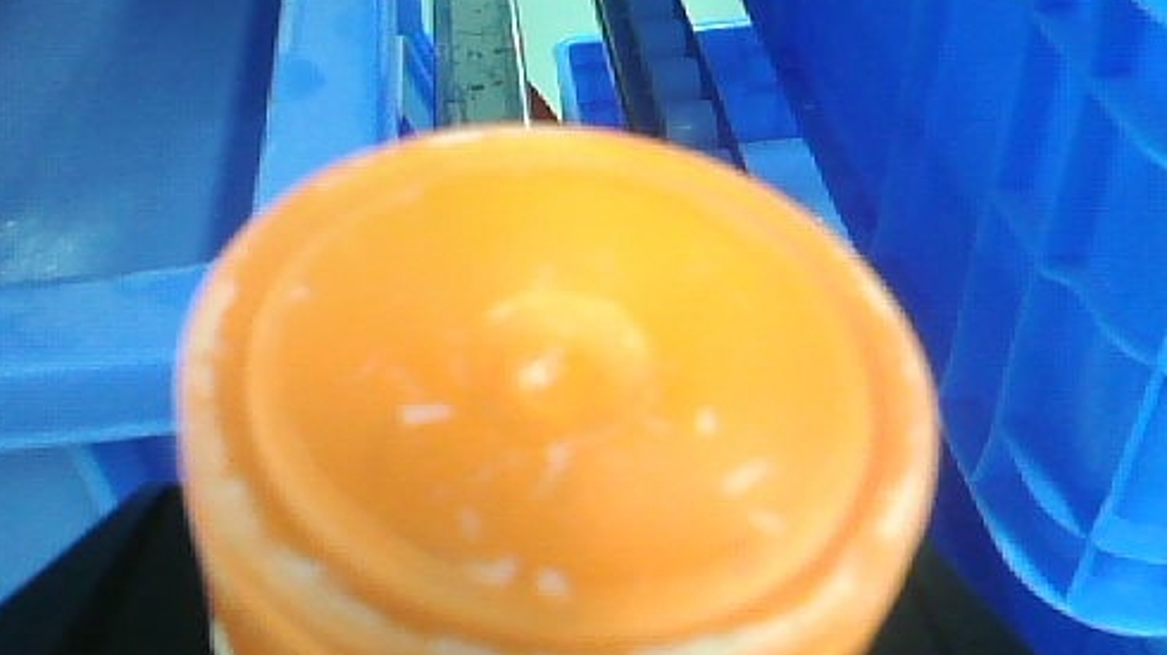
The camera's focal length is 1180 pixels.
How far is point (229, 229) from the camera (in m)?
0.426
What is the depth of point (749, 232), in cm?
8.4
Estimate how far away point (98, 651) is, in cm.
8.1
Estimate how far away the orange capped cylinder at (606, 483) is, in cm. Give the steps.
True size ≈ 4.8 cm
Edges: (182, 483), (934, 483)
Size in the image = 934 − 182 = 752 px
Depth = focal length × true size ÷ size in the image = 1180 × 4.8 ÷ 752 = 7.5 cm
